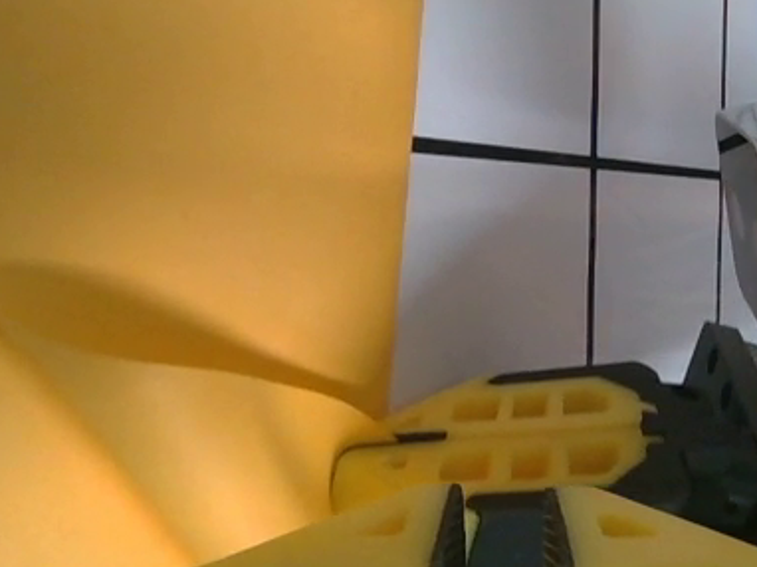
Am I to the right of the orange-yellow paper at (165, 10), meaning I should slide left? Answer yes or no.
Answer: Yes
